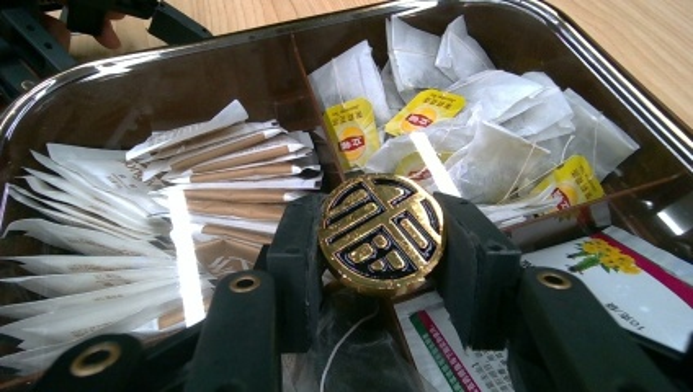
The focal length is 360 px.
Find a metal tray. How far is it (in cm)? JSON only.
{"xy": [100, 69], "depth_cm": 15.4}
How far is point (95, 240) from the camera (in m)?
0.124
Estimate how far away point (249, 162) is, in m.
0.159
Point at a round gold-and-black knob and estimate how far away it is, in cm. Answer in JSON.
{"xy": [380, 234], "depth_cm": 8.1}
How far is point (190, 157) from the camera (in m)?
0.158
